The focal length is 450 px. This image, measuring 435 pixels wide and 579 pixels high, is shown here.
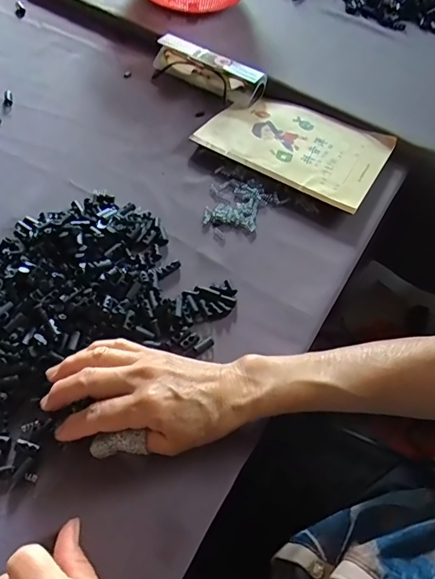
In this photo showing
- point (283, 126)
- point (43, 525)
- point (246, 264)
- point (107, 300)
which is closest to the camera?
point (43, 525)

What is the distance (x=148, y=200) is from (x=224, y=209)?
0.083 metres

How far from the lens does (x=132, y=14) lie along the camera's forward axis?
0.673m

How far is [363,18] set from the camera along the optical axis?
0.712m

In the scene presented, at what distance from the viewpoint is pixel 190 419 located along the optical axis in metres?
0.307

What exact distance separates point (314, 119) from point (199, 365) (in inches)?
15.02

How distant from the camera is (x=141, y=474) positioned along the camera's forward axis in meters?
0.330

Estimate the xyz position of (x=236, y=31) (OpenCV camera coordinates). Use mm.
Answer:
(28, -382, 660)

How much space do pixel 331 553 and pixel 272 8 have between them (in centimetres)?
80.4

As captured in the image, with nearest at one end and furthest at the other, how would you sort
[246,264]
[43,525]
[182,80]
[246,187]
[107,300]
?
[43,525] < [107,300] < [246,264] < [246,187] < [182,80]

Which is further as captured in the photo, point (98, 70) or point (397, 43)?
point (397, 43)

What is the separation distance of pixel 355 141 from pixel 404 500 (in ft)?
1.304

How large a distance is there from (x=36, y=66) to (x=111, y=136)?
0.187m

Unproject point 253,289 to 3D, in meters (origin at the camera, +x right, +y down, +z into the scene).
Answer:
(0.035, 0.000, 0.431)

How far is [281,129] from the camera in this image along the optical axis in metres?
0.551

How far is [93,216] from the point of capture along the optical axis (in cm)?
44.7

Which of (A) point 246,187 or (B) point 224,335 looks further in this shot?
(A) point 246,187

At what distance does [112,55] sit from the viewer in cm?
63.1

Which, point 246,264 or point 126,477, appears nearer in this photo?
point 126,477

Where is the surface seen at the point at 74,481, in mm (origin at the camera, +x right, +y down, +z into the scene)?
(-104, 139, 322)

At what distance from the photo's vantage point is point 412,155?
1.755ft

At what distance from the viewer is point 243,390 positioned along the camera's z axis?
32.6 cm

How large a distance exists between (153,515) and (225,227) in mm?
278
